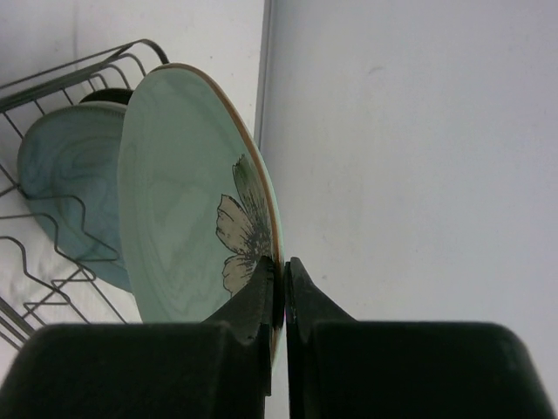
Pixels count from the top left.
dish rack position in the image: (52, 74)
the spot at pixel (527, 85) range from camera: 20in
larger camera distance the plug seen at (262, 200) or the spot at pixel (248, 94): Not in this picture
